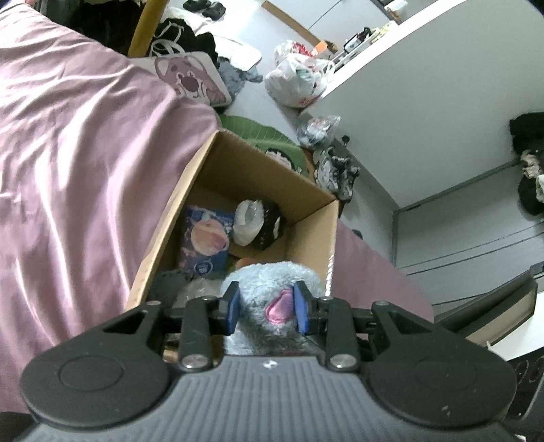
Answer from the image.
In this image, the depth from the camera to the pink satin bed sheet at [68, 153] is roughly 0.20m.
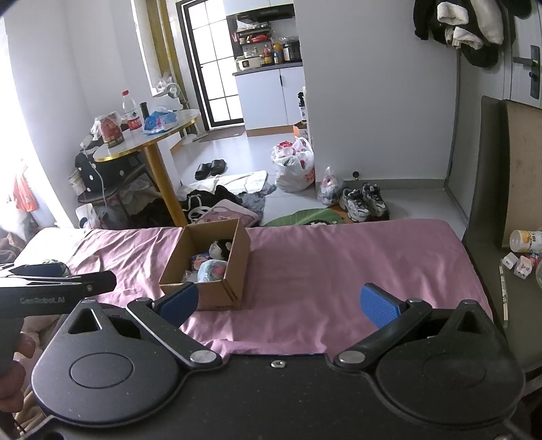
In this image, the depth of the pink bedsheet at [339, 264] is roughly 0.54m.
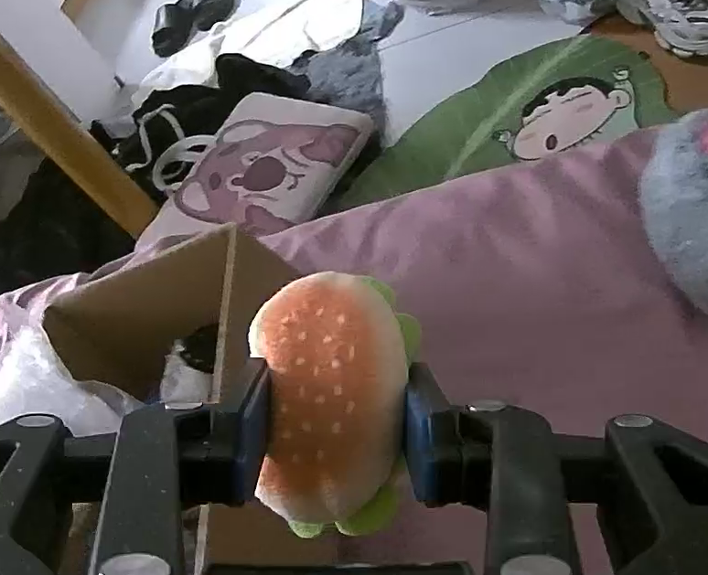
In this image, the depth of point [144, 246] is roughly 1.09m.
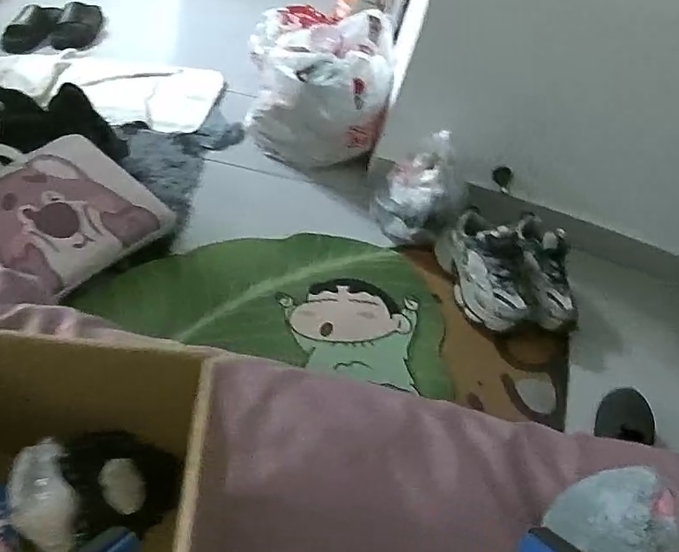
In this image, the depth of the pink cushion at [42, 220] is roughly 0.90m.
